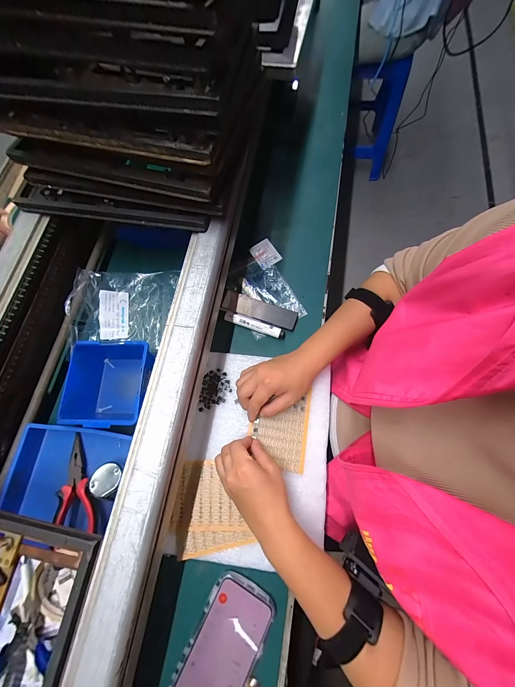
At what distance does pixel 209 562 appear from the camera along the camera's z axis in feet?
1.082

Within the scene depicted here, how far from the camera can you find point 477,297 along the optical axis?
20.4 cm

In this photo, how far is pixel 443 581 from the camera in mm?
182

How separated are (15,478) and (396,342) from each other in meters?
0.536

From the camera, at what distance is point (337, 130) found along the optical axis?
2.292 feet

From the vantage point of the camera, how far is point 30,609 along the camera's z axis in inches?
11.76

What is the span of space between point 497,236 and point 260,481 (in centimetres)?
31.7

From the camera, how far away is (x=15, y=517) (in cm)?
26.9

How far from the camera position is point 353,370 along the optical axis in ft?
1.288

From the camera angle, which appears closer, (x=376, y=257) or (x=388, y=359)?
(x=388, y=359)

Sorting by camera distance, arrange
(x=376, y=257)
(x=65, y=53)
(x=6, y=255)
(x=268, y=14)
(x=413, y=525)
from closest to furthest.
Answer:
(x=413, y=525) → (x=65, y=53) → (x=6, y=255) → (x=268, y=14) → (x=376, y=257)

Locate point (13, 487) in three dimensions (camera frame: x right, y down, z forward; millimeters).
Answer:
(-342, 202, 345)

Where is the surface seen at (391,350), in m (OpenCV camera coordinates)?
(0.142, 0.007, 0.260)

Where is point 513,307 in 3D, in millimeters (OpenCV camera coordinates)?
(181, -25, 174)

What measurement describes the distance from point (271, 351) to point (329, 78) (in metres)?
0.656

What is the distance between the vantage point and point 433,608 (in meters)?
0.188

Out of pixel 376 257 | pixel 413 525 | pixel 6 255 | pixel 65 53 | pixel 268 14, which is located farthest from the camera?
pixel 376 257

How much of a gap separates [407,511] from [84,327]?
1.704 feet

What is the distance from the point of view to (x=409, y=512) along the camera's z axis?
19.9 cm

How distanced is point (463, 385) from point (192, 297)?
0.287 m

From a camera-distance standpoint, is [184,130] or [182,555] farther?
[182,555]

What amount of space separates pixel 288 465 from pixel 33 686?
0.388 metres

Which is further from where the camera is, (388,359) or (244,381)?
(244,381)
